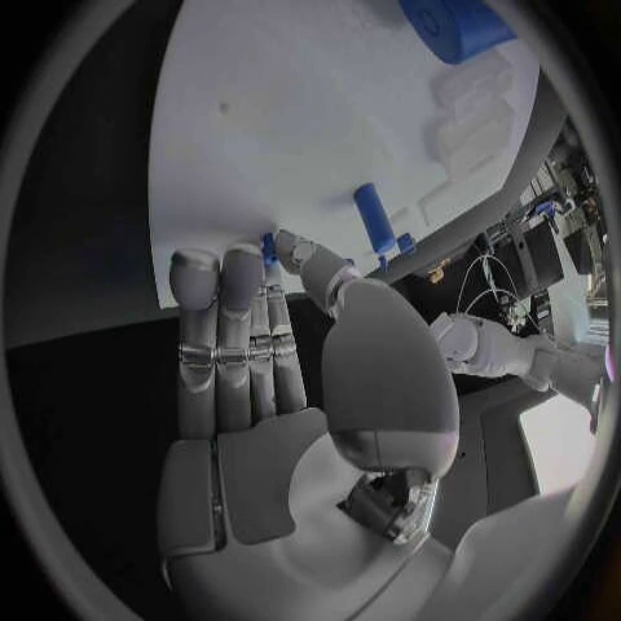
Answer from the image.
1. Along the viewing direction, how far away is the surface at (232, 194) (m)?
about 0.079 metres
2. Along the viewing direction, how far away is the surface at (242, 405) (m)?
about 0.081 metres
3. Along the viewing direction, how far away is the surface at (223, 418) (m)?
about 0.077 metres
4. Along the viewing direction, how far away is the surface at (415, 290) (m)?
about 2.418 metres
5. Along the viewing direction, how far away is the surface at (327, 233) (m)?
about 0.157 metres
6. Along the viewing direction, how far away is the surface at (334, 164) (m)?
about 0.085 metres
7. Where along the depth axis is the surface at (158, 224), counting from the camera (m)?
about 0.071 metres
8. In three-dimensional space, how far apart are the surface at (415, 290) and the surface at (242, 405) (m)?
about 2.943 metres
